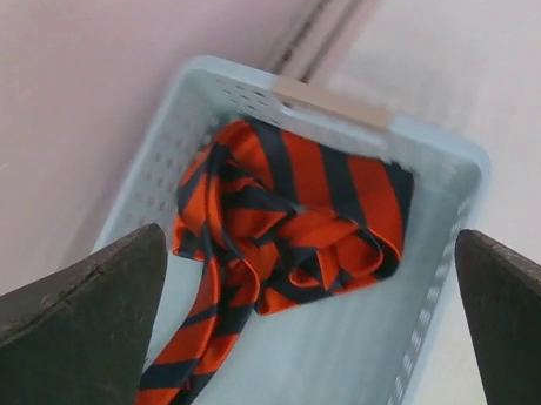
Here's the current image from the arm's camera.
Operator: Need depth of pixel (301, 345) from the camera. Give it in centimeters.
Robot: The camera is 36.5cm from pixel (301, 345).
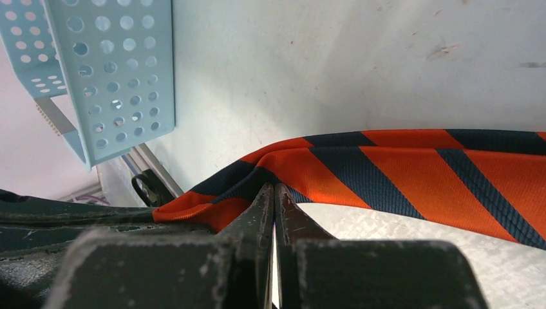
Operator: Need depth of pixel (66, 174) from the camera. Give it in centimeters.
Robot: The camera is 54.3cm from pixel (66, 174).
